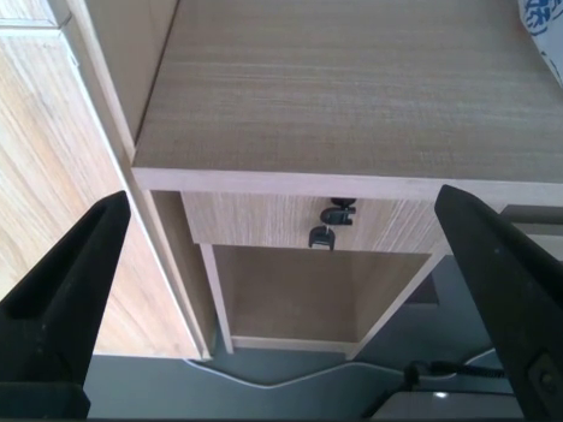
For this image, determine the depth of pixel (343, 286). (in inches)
31.7 in
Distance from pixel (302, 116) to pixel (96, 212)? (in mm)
233 mm
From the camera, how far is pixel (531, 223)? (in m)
0.396 m
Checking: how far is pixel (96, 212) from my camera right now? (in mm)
107 mm
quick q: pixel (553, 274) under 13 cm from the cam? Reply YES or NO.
YES
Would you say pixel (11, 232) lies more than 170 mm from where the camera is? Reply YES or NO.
YES
